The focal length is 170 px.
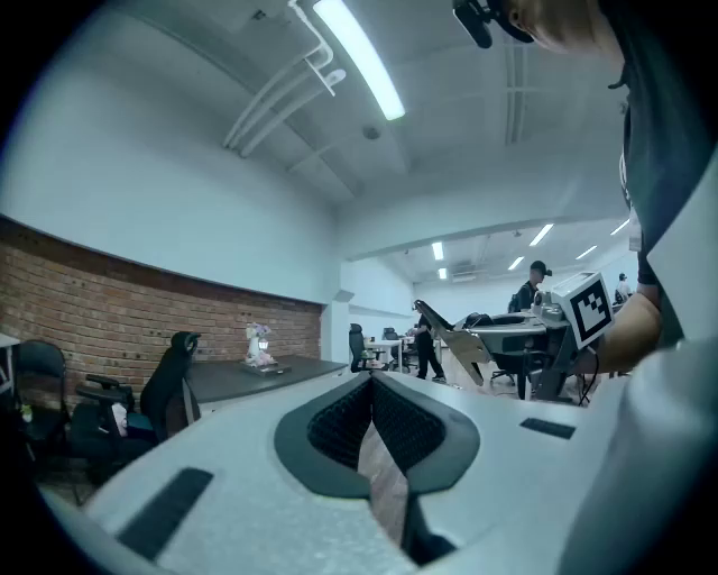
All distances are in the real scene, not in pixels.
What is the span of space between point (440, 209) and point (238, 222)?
2.266m

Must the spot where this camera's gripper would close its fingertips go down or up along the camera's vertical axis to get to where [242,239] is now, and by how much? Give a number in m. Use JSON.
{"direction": "up", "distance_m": 0.510}

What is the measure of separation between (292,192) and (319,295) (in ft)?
4.717

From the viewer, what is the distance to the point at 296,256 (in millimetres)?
1979

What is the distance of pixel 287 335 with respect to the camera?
1.876 meters

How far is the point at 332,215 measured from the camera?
2736 millimetres

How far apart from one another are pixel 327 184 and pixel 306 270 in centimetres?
135.8

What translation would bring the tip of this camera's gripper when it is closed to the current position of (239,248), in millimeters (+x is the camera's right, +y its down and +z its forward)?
(-1142, -415, 1240)

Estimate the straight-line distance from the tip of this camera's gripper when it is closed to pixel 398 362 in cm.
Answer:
389.8

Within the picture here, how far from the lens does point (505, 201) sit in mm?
1523

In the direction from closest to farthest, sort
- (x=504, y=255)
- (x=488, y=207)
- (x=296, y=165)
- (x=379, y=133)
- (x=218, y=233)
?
1. (x=218, y=233)
2. (x=379, y=133)
3. (x=488, y=207)
4. (x=296, y=165)
5. (x=504, y=255)

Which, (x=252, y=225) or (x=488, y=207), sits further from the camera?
(x=488, y=207)

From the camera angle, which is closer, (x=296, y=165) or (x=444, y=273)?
(x=296, y=165)

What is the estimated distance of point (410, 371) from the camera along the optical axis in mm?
3577

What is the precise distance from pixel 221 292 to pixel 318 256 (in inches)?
52.32

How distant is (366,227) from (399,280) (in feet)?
11.195

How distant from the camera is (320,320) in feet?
7.908

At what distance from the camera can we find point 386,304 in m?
4.271

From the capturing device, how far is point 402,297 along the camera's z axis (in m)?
5.557

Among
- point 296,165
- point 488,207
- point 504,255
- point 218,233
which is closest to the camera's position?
point 218,233

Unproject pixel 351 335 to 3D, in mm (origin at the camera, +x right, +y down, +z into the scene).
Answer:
(-175, 787, 2750)

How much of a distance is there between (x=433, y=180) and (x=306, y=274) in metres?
2.143

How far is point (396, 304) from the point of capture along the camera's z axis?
4.977 m

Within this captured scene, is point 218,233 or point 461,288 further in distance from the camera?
point 461,288

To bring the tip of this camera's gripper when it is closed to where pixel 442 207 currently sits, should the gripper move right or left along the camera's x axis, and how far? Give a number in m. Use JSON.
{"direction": "right", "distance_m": 1.007}

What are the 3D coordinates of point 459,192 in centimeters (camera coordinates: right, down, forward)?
(123.2, -121.1, 181.8)

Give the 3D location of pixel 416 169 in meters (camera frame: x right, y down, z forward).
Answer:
(0.807, -1.765, 2.154)
